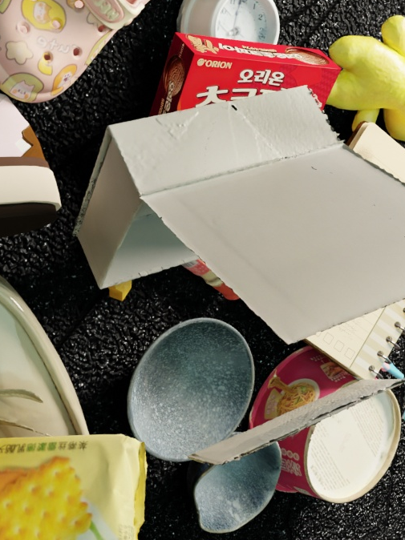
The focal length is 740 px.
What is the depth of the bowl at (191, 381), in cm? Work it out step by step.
Edge pixels: (189, 319), (189, 460)
Physical size ~ 13.3 cm
Size in the image = 460 - 319 = 141 px
Depth = focal length * physical size / size in the image = 740 * 13.3 / 141 = 69.8 cm
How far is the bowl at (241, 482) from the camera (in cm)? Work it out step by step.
Edge pixels: (189, 486), (281, 464)
Physical size ~ 9.5 cm
Size in the image = sqrt((281 - 189)**2 + (486 - 464)**2) = 95 px
Depth = focal length * physical size / size in the image = 740 * 9.5 / 95 = 74.0 cm
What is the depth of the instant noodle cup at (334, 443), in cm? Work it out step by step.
Edge pixels: (256, 394), (388, 467)
Physical size ~ 16.5 cm
Size in the image = sqrt((388 - 256)**2 + (467 - 394)**2) = 151 px
Depth = focal length * physical size / size in the image = 740 * 16.5 / 151 = 80.9 cm
